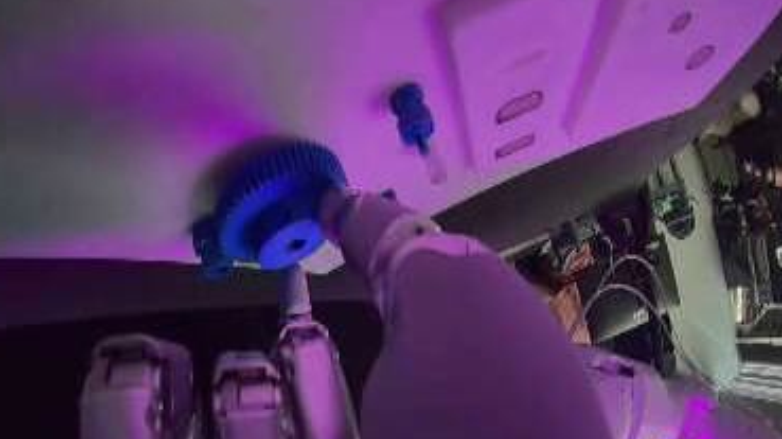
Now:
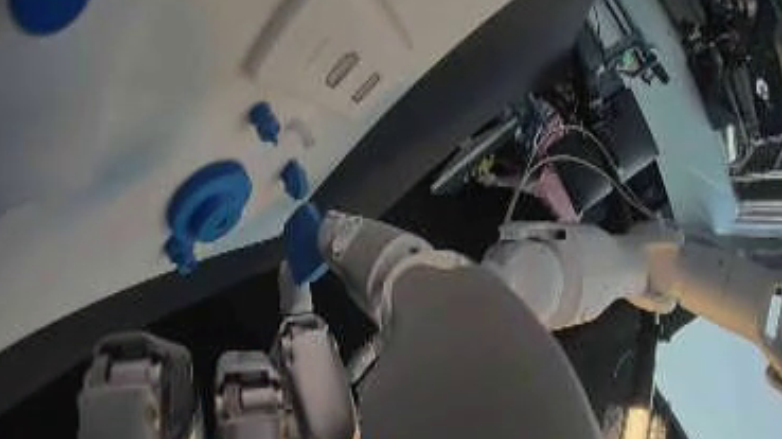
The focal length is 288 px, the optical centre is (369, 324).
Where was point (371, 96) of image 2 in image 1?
[512, 157]
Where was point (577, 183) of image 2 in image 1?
[601, 314]
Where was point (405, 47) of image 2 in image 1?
[560, 122]
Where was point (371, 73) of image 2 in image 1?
[531, 131]
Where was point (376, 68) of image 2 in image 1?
[536, 129]
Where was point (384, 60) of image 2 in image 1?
[548, 124]
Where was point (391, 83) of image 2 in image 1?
[532, 153]
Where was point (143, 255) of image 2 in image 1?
[160, 226]
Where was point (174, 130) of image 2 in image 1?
[297, 32]
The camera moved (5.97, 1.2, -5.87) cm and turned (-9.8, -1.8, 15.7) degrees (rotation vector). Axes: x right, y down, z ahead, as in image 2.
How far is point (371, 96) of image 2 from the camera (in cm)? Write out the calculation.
In image 1: (512, 157)
Lens distortion: too large to triangulate
Depth by eye ≈ 19.2 cm
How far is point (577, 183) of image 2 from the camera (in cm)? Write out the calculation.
In image 1: (601, 314)
Lens distortion: too large to triangulate
Depth by eye ≈ 107.1 cm
